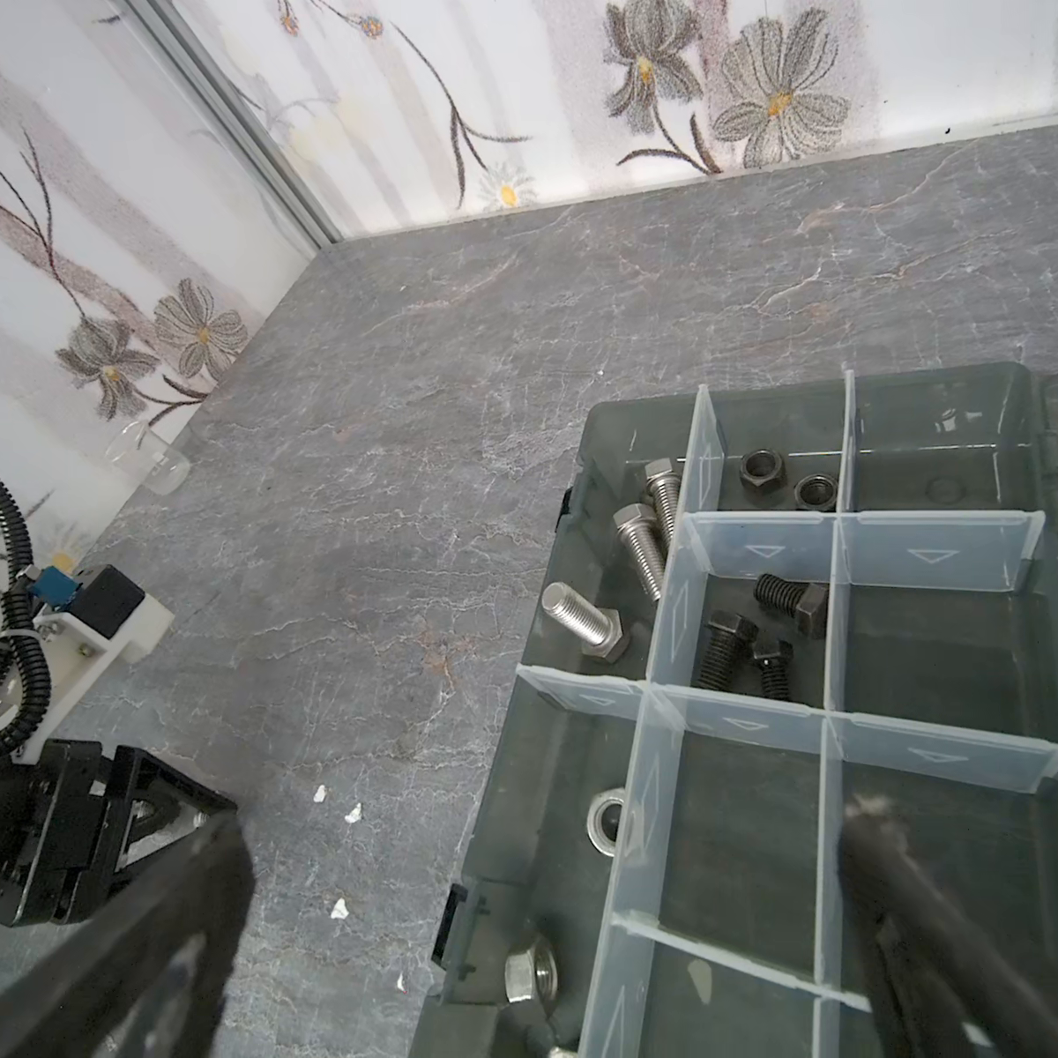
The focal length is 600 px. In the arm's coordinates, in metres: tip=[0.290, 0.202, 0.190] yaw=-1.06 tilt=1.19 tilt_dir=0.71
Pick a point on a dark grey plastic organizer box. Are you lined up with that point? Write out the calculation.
Dark grey plastic organizer box: pixel (729, 989)
Where the gripper would land if lowered straight down: (746, 955)
Gap right in the picture ≈ -0.008 m
Gap up in the picture ≈ -0.009 m
Picture right, in the arm's axes = (cos(yaw), sin(yaw)) = (cos(-1.06), sin(-1.06)) = (0.489, -0.872)
Picture up, in the arm's axes = (-sin(yaw), cos(yaw)) = (0.872, 0.489)
Move = gap right · picture right + gap up · picture up = -0.008 · (0.489, -0.872) + (-0.009) · (0.872, 0.489) = (-0.012, 0.003) m
Target = tip + move = (0.290, 0.202) + (-0.012, 0.003) = (0.278, 0.205) m
Distance to move = √((-0.012)² + 0.003²) = 0.012 m
Lined up (within 0.02 m)? 0.012 < 0.02, so yes
